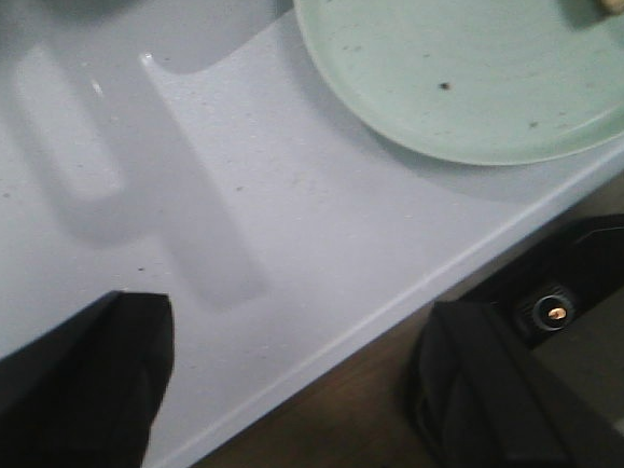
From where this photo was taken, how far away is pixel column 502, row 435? Looks like 3.0 in.
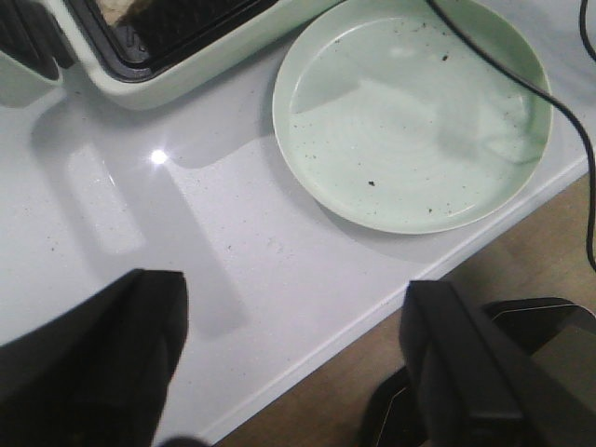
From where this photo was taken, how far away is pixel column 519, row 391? Looks like 2.9 in.
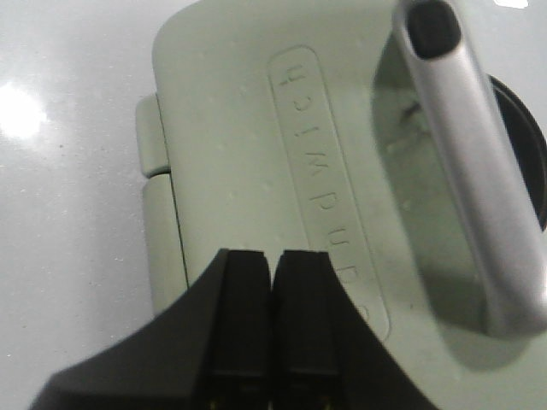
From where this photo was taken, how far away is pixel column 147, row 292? Looks like 11.8 in.
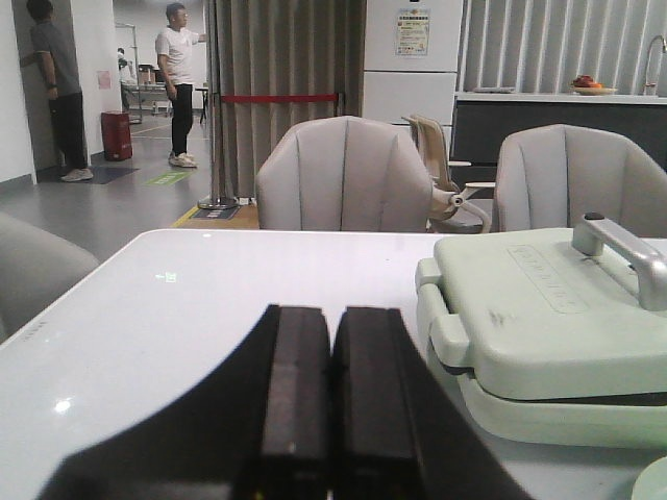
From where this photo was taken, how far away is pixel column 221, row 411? Looks like 3.0 in.
